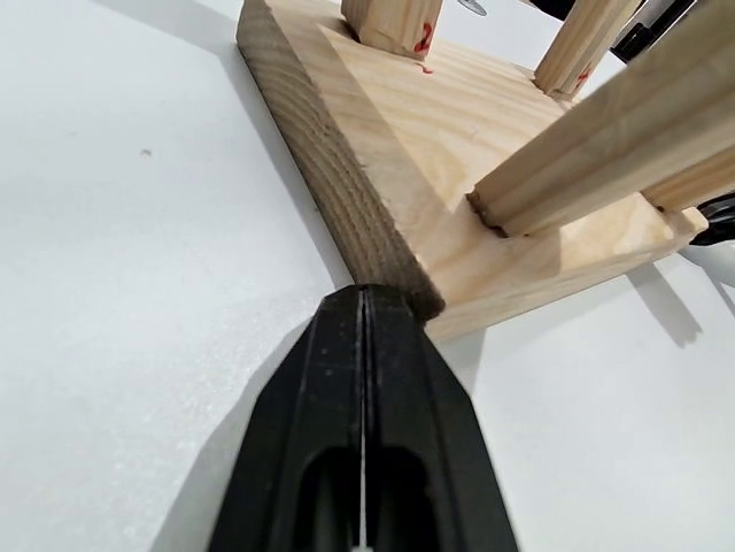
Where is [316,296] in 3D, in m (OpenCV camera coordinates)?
(-0.015, 0.003, 0.104)

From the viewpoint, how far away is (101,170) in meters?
0.10

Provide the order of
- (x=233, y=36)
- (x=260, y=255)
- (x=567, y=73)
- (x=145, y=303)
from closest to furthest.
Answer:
(x=145, y=303) → (x=260, y=255) → (x=233, y=36) → (x=567, y=73)

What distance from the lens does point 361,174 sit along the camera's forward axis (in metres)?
0.10

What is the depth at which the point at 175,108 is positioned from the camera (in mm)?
121

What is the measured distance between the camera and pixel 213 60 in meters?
0.15

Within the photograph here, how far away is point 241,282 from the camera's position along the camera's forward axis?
96mm

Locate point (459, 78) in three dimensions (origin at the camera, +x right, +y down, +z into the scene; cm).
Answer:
(4.7, -10.0, 17.1)

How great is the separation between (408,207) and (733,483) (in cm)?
17.5

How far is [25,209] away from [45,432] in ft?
0.17

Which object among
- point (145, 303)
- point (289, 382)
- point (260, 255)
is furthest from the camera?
point (260, 255)

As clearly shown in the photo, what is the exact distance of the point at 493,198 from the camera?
10.0 centimetres

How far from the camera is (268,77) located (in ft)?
0.45

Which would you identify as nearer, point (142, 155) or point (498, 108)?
point (142, 155)

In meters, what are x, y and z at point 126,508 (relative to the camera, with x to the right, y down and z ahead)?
(-0.044, 0.041, 0.064)

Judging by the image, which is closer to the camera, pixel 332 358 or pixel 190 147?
pixel 332 358

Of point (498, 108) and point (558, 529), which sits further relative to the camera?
point (498, 108)

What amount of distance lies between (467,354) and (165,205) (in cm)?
10.2

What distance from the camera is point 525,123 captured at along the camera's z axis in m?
0.17

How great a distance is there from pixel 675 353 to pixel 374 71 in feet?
0.64

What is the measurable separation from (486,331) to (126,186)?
0.394ft

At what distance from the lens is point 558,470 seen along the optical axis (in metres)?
0.10
